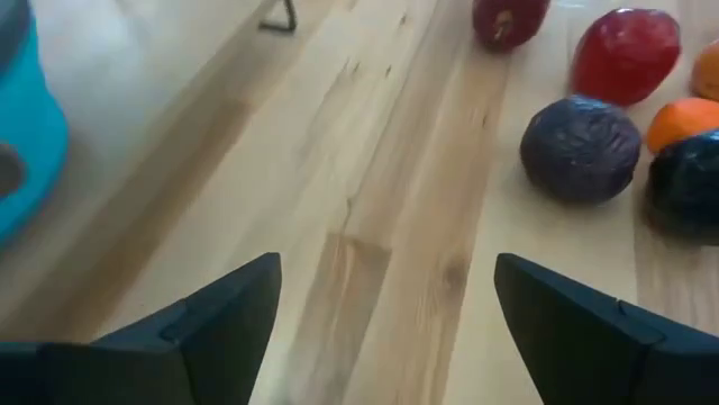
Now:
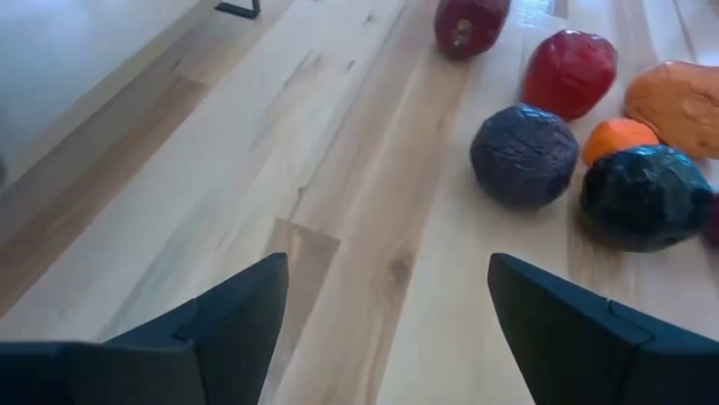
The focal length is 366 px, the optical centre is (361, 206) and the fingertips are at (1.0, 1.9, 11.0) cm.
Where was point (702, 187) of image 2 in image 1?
out of view
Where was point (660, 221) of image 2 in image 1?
out of view
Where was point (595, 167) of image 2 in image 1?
[663, 155]
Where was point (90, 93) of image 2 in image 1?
[153, 125]
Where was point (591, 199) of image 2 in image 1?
[660, 191]
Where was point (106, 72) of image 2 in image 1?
[165, 104]
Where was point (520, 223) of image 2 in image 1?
[580, 221]
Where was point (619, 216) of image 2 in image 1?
[695, 207]
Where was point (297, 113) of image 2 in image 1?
[339, 124]
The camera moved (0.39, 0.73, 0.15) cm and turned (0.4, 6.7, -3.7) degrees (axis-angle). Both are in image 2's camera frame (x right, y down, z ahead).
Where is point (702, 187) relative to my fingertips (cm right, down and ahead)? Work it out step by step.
In image 1: out of view, so can't triangulate
Depth ≈ 19.6 cm
Right of the camera ≈ 18.5 cm
Down from the camera ≈ -1.0 cm
From the fingertips = (right, down, depth) - fingertips = (18.5, -1.0, 19.6) - (1.0, 1.9, 11.0) = (17.5, -2.9, 8.6) cm
If I closed now, would that point be between the fingertips? no
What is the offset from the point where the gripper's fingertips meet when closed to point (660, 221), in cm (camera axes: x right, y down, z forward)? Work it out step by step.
In image 1: out of view, so can't triangulate
Depth ≈ 19.6 cm
Right of the camera ≈ 16.2 cm
Down from the camera ≈ 0.8 cm
From the fingertips = (right, down, depth) - fingertips = (16.2, 0.8, 19.6) - (1.0, 1.9, 11.0) = (15.2, -1.1, 8.6) cm
If I closed now, would that point be between the fingertips? no
